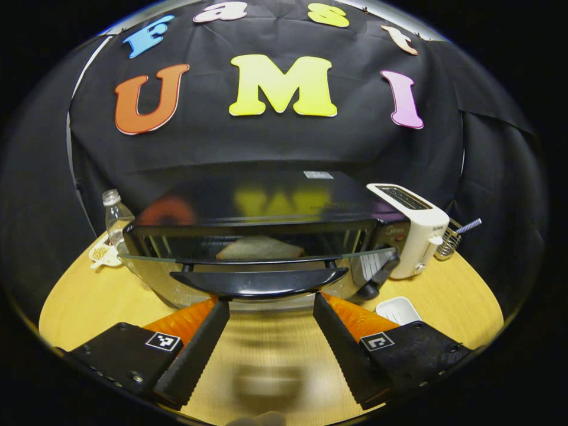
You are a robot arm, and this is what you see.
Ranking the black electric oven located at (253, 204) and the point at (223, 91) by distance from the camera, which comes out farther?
The point at (223, 91).
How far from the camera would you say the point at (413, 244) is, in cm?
Approx. 26 centimeters.
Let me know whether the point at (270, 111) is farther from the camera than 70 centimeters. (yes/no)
No.
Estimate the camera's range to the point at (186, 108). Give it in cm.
Approx. 43 centimeters.
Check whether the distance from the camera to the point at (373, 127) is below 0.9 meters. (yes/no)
Yes.
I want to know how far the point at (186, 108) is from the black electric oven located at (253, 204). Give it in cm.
Approx. 49 centimeters.
